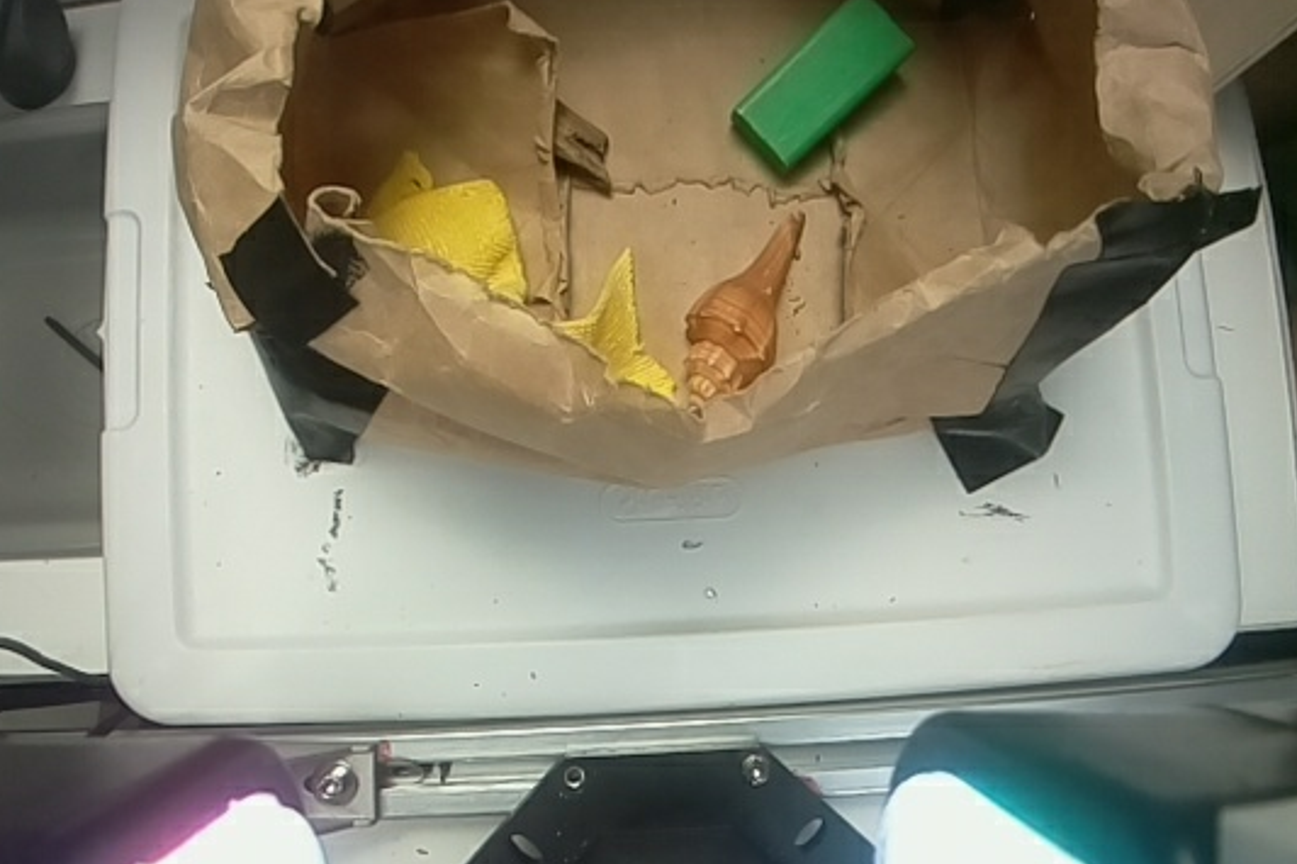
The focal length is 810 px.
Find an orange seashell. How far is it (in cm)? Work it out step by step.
Location: (738, 310)
Endpoints: (702, 297), (778, 314)
Size in the image = √((778 - 702)² + (314 - 297)²) = 78 px
True size ≈ 2.6 cm
Distance = focal length × true size / size in the image = 810 × 2.6 / 78 = 27.0 cm
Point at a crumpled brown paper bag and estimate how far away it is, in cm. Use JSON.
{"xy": [631, 410], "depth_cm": 15.6}
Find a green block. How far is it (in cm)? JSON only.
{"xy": [823, 76], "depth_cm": 28.3}
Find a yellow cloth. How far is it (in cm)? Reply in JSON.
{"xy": [458, 225], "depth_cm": 27.4}
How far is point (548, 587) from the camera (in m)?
0.283
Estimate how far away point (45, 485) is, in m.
0.368
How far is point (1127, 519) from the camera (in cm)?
27.7
